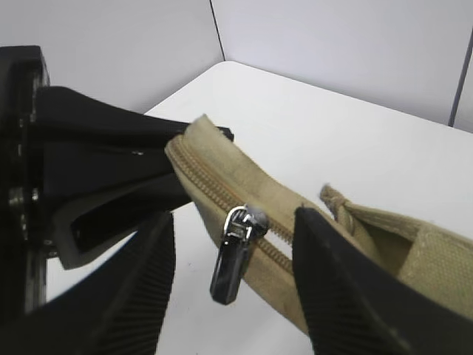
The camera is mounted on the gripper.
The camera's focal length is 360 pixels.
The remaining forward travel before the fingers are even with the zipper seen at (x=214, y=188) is 1.3 cm.
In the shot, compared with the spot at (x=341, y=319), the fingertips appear higher.
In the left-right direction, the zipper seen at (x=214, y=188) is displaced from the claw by 0.7 cm to the left.
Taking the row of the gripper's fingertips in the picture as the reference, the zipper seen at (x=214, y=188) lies above it.
